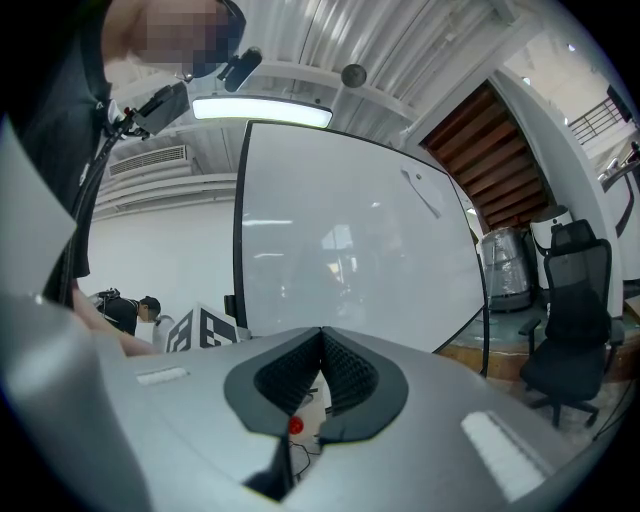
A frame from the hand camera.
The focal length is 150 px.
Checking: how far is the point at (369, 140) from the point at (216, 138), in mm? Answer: roughly 1856 millimetres
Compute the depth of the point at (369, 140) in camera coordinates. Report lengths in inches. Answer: The camera is 23 inches from the point at (369, 140).
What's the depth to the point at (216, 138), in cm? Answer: About 131 centimetres from the camera.
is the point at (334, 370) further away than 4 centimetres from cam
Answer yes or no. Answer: Yes.
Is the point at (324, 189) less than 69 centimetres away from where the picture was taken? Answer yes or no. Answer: Yes.
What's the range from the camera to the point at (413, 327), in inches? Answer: Approximately 16 inches.
